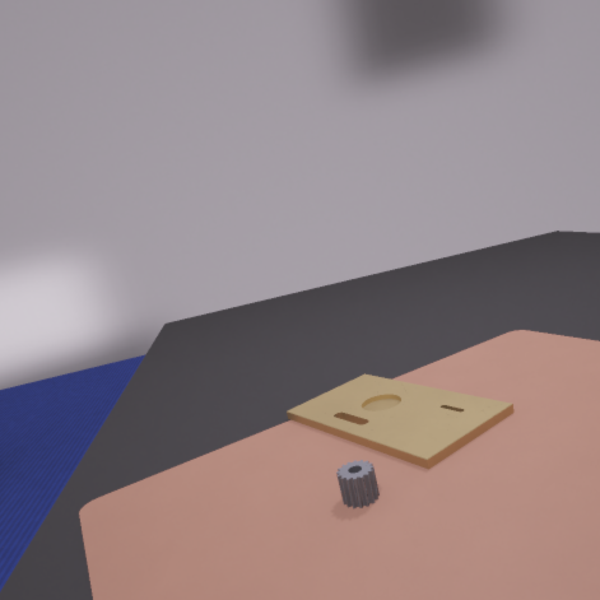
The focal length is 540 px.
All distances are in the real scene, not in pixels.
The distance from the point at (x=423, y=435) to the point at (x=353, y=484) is 8.9 cm.
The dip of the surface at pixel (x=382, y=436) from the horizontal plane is 1 degree.
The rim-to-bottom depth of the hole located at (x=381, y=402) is 0.5 cm.
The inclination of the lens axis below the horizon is 10 degrees.
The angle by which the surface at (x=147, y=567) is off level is 0 degrees.
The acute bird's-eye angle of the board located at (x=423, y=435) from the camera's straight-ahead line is 33 degrees.
